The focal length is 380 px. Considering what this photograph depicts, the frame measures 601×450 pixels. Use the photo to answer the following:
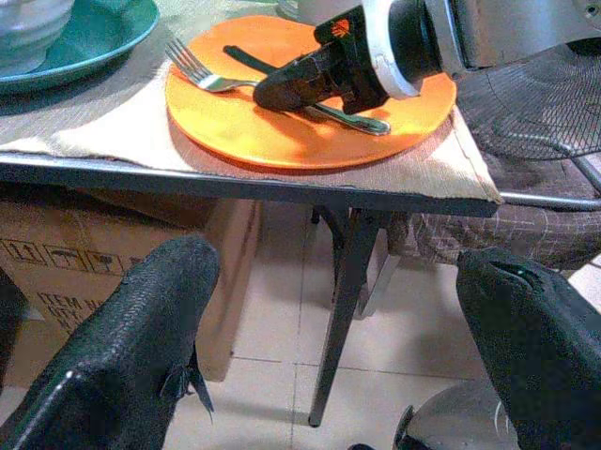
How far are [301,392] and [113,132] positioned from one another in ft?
2.340

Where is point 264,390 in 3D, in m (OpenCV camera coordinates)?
(-0.085, 0.349, 0.809)

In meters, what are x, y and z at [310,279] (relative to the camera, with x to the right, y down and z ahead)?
(0.016, 0.135, 0.975)

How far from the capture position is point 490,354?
0.277ft

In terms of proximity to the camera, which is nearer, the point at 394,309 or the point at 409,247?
the point at 409,247

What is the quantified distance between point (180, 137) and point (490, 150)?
640 mm

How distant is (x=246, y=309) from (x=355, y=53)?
778mm

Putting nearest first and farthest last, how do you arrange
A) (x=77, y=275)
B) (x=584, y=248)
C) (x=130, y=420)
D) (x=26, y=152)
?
(x=130, y=420), (x=26, y=152), (x=77, y=275), (x=584, y=248)

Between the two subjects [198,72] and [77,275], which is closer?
[198,72]

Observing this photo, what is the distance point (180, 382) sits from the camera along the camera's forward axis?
7.4 cm

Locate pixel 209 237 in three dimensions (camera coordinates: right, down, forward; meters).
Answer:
(-0.118, 0.013, 0.475)

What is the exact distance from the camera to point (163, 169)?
236 millimetres

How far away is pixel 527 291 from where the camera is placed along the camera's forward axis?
2.89 inches

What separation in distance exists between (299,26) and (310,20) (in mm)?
27

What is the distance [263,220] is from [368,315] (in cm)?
38.3

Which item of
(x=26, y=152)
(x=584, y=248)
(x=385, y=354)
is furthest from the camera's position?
(x=385, y=354)

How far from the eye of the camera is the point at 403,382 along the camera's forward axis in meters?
0.851

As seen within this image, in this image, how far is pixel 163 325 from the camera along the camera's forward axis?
6.8cm

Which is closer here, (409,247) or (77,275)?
(77,275)

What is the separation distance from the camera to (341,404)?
811 millimetres

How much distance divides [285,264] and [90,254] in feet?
1.866

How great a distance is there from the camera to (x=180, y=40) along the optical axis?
0.352m

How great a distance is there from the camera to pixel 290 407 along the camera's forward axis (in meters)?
0.798
